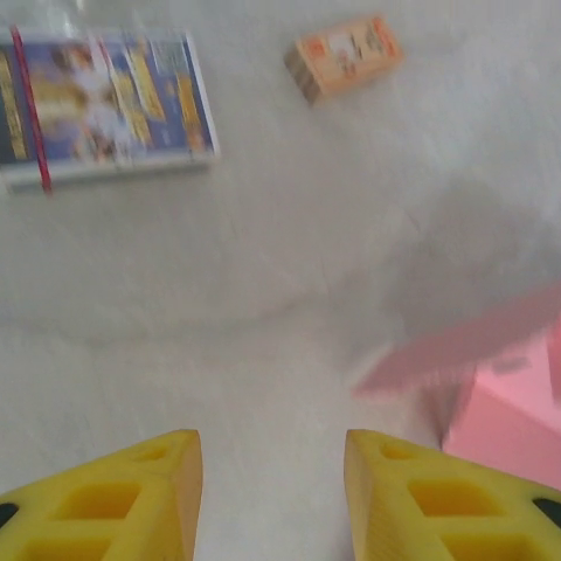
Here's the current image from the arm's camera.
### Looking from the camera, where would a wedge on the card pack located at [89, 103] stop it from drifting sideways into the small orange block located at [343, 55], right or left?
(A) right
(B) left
A

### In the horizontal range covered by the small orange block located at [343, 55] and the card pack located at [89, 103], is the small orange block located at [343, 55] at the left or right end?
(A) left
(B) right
B

